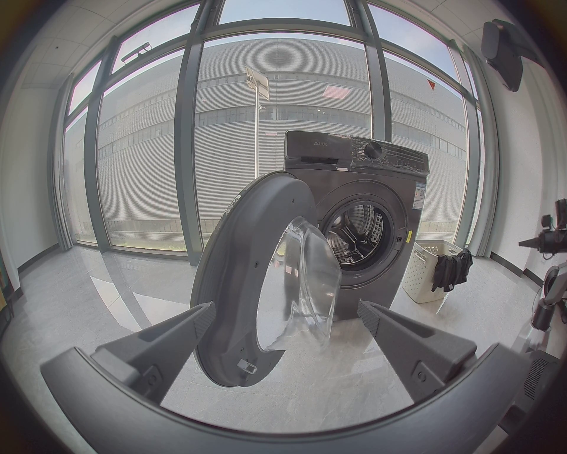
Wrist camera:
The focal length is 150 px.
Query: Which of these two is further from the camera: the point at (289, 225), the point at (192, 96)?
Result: the point at (192, 96)
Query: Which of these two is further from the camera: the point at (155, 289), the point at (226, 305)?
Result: the point at (155, 289)
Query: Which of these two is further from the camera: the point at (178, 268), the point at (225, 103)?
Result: the point at (178, 268)
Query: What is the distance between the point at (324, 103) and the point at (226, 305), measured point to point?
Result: 131.5 centimetres
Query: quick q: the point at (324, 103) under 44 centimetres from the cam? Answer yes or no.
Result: no
